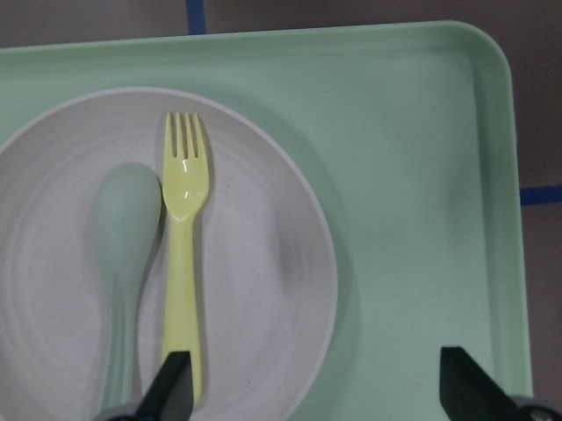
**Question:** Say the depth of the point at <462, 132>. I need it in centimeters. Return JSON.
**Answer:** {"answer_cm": 23.0}

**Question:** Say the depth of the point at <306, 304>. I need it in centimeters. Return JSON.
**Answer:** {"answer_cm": 21.8}

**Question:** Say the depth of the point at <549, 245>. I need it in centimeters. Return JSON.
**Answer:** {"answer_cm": 22.8}

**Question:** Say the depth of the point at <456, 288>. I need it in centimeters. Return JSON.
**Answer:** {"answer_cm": 22.7}

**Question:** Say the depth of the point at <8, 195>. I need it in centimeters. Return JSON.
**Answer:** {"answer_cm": 21.5}

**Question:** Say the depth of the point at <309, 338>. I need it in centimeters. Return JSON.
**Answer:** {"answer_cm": 21.4}

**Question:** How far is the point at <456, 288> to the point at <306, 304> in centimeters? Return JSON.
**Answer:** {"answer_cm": 8.5}

